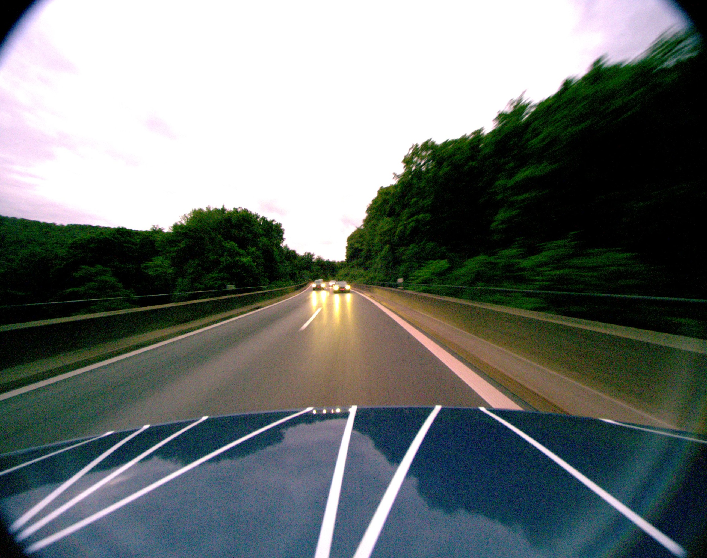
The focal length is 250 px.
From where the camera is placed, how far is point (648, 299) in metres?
18.5

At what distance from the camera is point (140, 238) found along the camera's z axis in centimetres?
7965

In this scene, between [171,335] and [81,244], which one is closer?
[171,335]

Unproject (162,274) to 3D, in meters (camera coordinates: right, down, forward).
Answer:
(-41.19, -0.92, 53.94)

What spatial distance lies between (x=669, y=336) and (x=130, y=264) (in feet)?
329

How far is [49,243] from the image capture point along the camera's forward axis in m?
75.1

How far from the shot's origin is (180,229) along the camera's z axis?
58411mm

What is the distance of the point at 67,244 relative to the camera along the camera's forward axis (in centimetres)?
7040

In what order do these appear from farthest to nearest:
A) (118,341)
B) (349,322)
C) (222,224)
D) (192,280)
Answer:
(222,224)
(192,280)
(349,322)
(118,341)

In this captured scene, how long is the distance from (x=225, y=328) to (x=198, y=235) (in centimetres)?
6165

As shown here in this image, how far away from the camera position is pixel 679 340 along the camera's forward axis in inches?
686

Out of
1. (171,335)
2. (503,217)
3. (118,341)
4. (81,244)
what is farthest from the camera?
(81,244)

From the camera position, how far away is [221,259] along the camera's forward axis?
163 feet

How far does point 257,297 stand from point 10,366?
12.4 m

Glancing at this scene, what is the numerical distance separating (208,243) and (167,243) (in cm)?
1095

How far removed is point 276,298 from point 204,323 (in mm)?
11871

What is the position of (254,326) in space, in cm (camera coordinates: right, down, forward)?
(-387, 186, 965)

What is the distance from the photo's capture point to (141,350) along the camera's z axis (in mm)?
6436

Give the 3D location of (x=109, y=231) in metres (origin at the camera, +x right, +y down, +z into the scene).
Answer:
(-73.18, -14.24, 75.13)

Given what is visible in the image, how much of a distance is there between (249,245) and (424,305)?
6026 centimetres

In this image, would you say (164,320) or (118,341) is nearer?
(118,341)

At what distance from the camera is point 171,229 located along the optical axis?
206ft
